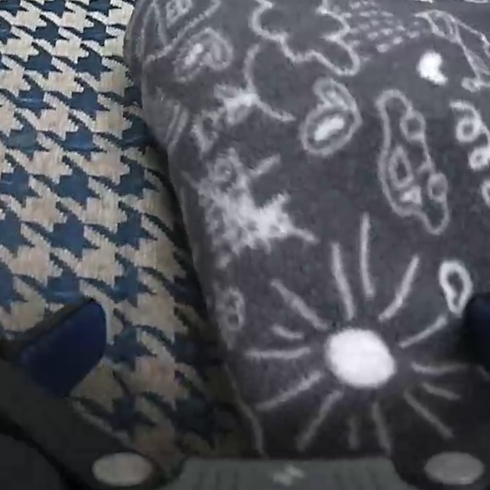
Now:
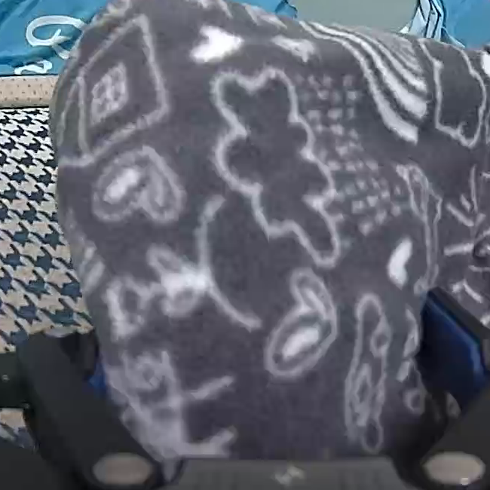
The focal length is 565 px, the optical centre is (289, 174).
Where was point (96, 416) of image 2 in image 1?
on the gripper
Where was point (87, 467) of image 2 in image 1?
on the gripper
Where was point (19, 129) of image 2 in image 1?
out of view
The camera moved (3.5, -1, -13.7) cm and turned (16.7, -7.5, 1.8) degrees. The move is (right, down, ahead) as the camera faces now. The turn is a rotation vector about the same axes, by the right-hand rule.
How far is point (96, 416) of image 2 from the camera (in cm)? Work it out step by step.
Same point in image 1: it moves with the camera, so can't triangulate
Depth ≈ 7.1 cm
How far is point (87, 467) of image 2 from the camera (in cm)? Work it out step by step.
Same point in image 1: it moves with the camera, so can't triangulate
Depth ≈ 6.0 cm
